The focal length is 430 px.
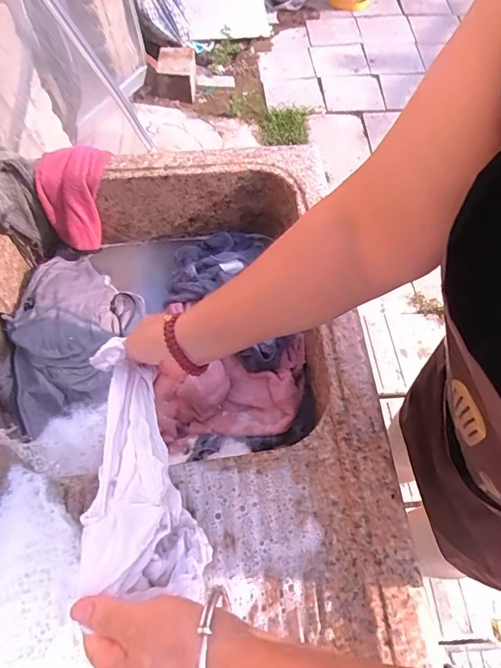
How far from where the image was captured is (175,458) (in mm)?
579

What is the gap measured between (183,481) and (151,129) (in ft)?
5.309

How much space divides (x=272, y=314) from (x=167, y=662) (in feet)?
0.891

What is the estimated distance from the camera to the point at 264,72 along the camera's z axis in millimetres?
2146

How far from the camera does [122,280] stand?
2.358 ft

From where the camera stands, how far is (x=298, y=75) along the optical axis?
2.149 m

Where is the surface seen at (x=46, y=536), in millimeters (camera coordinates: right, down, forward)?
(-219, 217, 458)

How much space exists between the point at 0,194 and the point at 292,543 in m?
0.580

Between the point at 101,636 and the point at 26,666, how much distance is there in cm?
19.9

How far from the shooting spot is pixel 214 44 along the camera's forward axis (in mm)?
2124

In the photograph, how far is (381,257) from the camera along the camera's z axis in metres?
0.343

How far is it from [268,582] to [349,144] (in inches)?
78.39

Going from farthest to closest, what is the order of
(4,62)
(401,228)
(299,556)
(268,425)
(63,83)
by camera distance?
(63,83)
(4,62)
(268,425)
(299,556)
(401,228)

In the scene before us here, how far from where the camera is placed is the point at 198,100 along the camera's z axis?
1.912 m

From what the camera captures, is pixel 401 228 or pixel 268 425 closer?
pixel 401 228

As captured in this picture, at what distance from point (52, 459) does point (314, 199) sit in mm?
514

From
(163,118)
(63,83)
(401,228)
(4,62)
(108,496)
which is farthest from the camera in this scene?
(163,118)

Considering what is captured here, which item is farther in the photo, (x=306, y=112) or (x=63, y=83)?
(x=306, y=112)

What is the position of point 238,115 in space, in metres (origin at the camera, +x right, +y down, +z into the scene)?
(-0.055, -0.996, 1.947)

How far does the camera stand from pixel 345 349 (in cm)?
49.7

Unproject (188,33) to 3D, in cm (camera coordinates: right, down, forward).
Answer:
(-29.8, -143.5, 204.0)

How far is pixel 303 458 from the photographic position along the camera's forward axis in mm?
462

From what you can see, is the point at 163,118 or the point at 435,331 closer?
the point at 435,331
